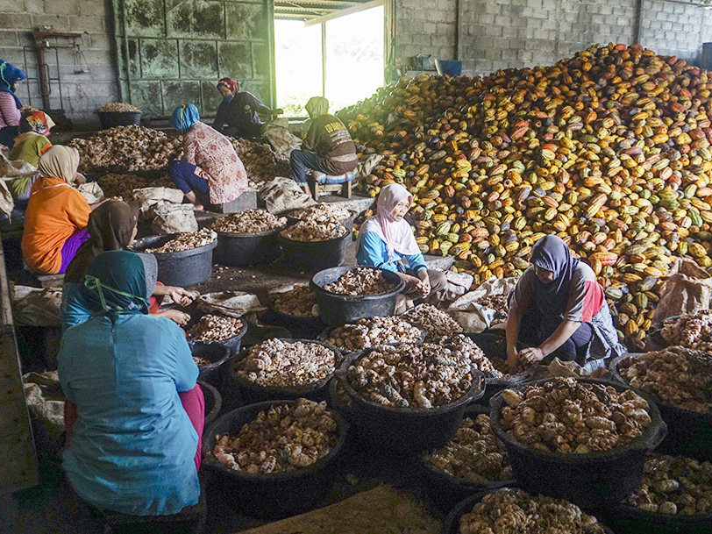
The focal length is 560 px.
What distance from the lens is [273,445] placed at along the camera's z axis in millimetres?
2429

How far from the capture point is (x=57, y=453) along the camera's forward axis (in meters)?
2.85

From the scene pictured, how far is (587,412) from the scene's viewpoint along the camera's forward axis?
209 cm

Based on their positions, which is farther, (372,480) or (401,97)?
(401,97)

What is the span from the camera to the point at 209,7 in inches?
346

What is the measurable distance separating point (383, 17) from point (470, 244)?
20.8 ft

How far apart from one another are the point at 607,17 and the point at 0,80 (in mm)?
12061

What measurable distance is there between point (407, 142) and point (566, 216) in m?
2.33

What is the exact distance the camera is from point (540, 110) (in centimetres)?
625

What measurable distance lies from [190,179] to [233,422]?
3.20 metres

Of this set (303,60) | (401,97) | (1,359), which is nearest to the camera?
(1,359)

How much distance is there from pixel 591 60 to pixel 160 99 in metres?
6.31

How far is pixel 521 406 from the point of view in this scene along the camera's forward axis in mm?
2230

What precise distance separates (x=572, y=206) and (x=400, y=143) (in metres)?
2.37

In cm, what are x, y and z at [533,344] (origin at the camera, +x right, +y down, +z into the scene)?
(118, 51, 369)

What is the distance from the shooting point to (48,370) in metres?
3.79

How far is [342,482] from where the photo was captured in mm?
2698

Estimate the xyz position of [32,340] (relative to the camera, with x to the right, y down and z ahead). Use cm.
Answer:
(-221, 50, 383)

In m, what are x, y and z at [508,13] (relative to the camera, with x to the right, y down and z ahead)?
(3.05, -5.08, 11.13)

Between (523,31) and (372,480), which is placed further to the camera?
(523,31)

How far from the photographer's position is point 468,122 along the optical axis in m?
6.59

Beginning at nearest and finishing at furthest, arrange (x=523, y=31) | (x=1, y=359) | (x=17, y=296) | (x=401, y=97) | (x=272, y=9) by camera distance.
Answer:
(x=1, y=359)
(x=17, y=296)
(x=401, y=97)
(x=272, y=9)
(x=523, y=31)

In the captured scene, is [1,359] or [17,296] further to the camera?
[17,296]
